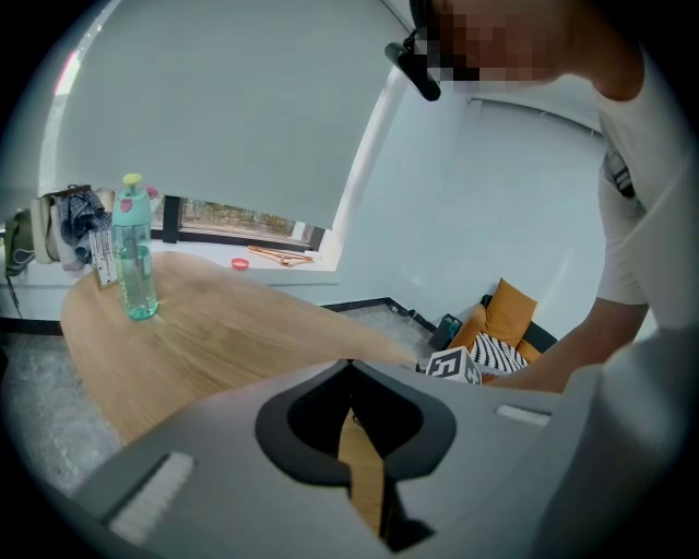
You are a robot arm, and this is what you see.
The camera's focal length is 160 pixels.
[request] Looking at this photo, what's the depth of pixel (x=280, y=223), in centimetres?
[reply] About 111.5 cm
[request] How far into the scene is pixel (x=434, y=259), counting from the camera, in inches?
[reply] About 62.8 in
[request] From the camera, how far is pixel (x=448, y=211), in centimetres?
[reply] About 146.6 cm
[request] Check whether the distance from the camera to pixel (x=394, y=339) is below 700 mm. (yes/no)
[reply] No
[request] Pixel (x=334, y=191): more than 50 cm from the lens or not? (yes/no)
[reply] Yes
